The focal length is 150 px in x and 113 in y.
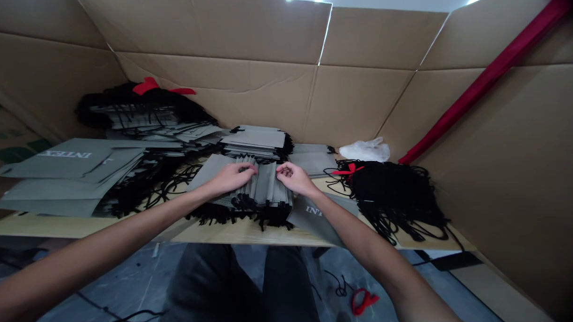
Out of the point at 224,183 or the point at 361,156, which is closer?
the point at 224,183

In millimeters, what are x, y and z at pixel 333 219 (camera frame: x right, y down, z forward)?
(106, 173, 336)

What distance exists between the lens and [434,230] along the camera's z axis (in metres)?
0.38

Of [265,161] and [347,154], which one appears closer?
[265,161]

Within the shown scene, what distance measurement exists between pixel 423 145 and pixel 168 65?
3.075 ft

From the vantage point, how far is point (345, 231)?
31.9 cm

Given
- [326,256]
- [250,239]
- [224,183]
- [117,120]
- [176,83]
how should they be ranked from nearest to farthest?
[224,183]
[250,239]
[117,120]
[176,83]
[326,256]

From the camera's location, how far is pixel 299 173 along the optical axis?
38.5 centimetres

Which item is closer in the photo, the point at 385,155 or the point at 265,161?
the point at 265,161

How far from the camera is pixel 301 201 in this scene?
436 millimetres

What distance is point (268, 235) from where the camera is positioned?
34.6 centimetres

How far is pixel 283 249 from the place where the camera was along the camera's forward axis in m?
0.55

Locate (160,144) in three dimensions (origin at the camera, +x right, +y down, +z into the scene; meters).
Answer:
(-0.398, -0.068, 0.455)

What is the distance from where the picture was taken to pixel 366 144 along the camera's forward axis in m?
0.65

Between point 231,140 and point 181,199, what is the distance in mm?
291

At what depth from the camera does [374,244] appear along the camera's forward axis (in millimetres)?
292

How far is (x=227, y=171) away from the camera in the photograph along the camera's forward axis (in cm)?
31.0

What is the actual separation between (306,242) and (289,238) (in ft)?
0.13

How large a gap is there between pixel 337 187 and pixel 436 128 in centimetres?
36.3

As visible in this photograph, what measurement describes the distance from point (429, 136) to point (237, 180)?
57.1cm

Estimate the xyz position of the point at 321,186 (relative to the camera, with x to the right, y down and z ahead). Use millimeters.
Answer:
(120, 116, 512)

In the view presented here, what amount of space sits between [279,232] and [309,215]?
0.309ft

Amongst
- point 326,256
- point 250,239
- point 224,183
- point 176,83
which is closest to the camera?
point 224,183
